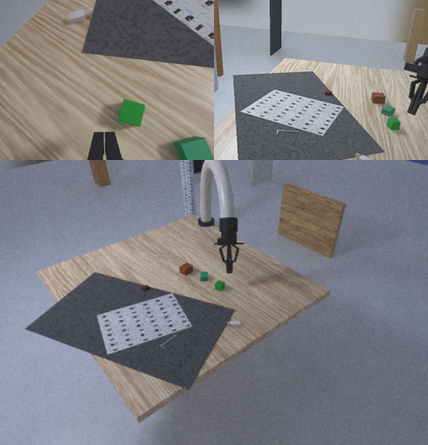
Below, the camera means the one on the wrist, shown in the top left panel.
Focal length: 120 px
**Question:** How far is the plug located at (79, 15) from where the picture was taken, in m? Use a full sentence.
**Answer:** The estimated depth of the plug located at (79, 15) from the camera is 0.246 m.

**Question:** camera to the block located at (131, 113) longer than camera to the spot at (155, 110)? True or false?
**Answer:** false

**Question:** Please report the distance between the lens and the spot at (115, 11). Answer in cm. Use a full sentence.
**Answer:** The camera sees the spot at (115, 11) at a depth of 25.7 cm.

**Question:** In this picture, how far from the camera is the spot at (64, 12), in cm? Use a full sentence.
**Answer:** The spot at (64, 12) lies at roughly 27.2 cm from the camera.

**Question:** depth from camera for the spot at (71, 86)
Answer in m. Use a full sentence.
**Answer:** Relative to the camera, the spot at (71, 86) sits at a depth of 0.208 m.

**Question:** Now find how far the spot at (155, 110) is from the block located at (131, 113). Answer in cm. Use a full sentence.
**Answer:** The 3D distance between the block located at (131, 113) and the spot at (155, 110) comes to 5.0 cm.

